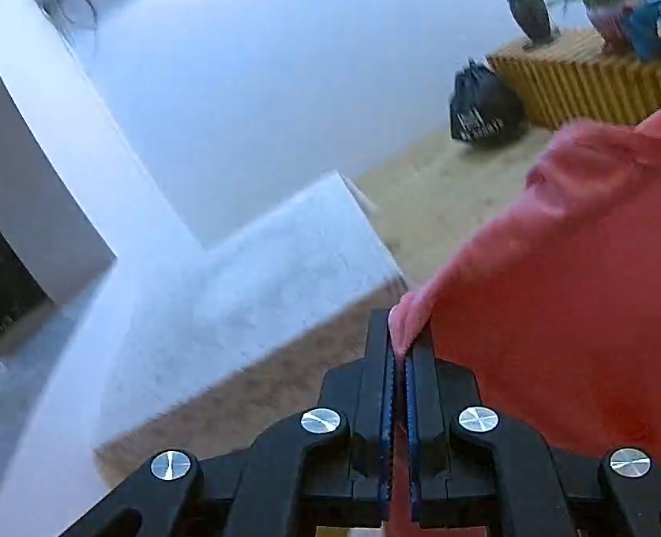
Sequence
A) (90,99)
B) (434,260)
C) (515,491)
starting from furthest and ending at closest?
(90,99) > (434,260) > (515,491)

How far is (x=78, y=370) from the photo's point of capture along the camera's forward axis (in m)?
0.892

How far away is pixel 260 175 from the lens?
1987 millimetres

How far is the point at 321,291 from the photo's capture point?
883mm

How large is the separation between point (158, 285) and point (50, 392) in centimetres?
66.2

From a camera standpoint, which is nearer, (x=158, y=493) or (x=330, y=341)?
(x=158, y=493)

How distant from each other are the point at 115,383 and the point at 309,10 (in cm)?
152.1

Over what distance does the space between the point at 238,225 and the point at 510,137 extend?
3.840 ft

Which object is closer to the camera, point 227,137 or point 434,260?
point 434,260

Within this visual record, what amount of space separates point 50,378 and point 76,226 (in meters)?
0.500

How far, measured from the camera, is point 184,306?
122.8cm

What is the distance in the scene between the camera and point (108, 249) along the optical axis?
1.310m

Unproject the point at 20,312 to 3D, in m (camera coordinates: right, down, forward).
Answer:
(-1.048, 0.185, 1.396)

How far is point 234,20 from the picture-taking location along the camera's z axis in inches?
67.62

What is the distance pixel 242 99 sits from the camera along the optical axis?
185.1cm

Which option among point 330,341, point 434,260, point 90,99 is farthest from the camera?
point 90,99

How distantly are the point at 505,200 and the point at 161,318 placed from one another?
3.305 ft

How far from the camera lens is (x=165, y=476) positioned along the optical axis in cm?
7.9

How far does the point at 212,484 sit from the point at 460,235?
129.8 centimetres

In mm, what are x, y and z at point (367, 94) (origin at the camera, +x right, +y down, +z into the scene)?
(144, -711, 1903)

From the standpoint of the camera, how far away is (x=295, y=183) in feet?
6.648

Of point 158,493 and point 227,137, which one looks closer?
point 158,493

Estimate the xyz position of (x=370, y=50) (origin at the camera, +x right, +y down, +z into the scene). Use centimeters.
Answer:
(14.9, -87.9, 182.4)
